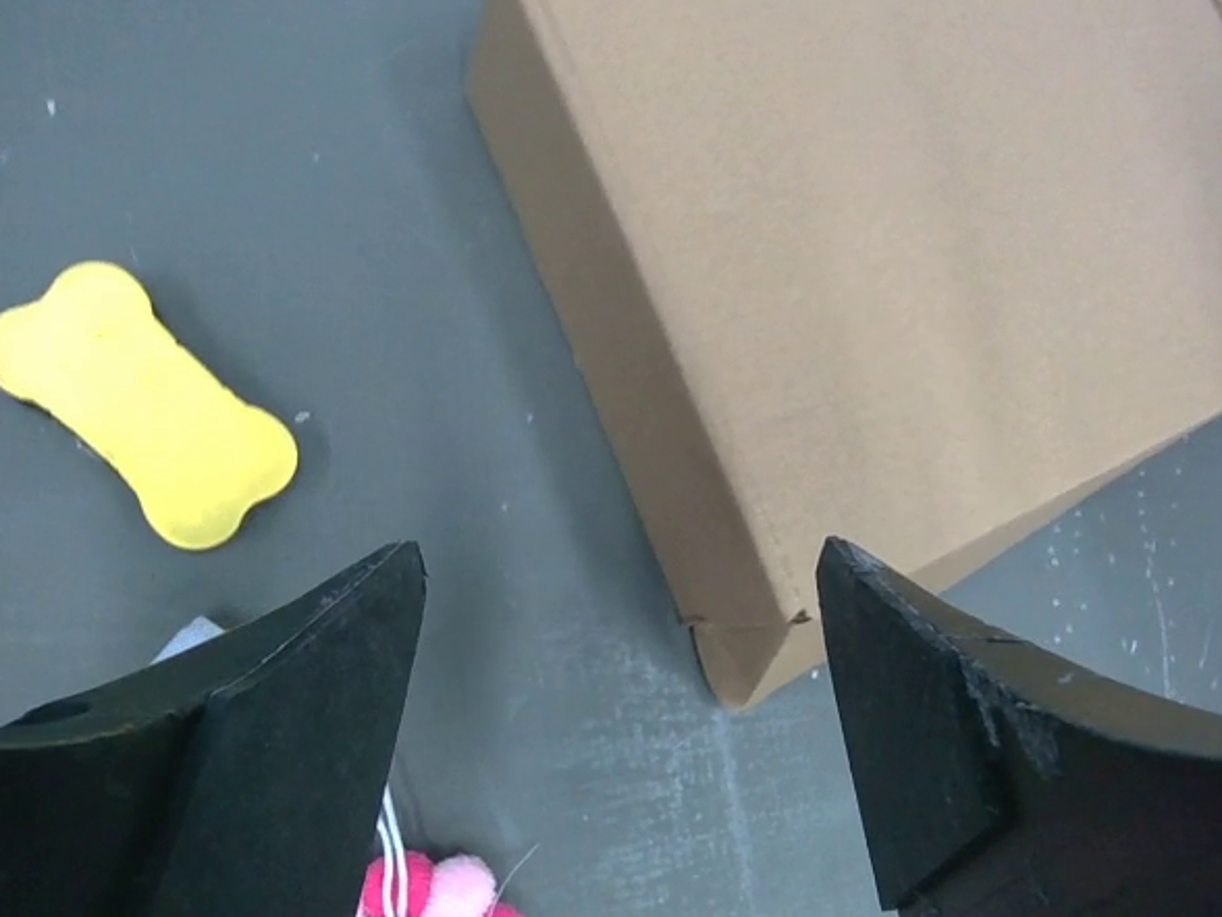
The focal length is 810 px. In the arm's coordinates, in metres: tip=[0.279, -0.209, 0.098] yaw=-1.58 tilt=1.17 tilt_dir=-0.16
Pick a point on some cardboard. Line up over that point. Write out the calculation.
Cardboard: at (894, 233)
Going straight down, the gripper lands at: (516, 605)
Offset right in the image ≈ 0.085 m
Offset up in the image ≈ 0.095 m
Image right, in the arm's axes = (cos(yaw), sin(yaw)) = (cos(-1.58), sin(-1.58)) = (-0.009, -1.000)
Image up, in the arm's axes = (-sin(yaw), cos(yaw)) = (1.000, -0.009)
Move = offset right × image right + offset up × image up = 0.085 × (-0.009, -1.000) + 0.095 × (1.000, -0.009) = (0.094, -0.086) m
Goal = tip + move = (0.279, -0.209) + (0.094, -0.086) = (0.373, -0.295) m
Distance to move = √(0.094² + (-0.086)²) = 0.127 m
Lined up already (within 0.02 m)? 0.127 ≥ 0.02, so no
